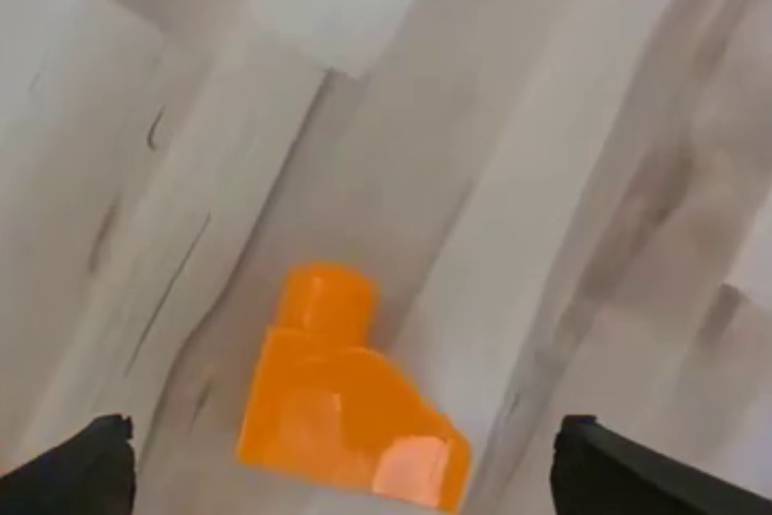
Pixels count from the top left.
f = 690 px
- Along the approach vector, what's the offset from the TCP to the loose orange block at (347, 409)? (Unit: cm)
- approximately 6.8 cm
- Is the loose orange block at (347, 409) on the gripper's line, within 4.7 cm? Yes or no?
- yes
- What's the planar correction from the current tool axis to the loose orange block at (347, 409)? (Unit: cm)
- 0.6 cm to the right, 2.8 cm down
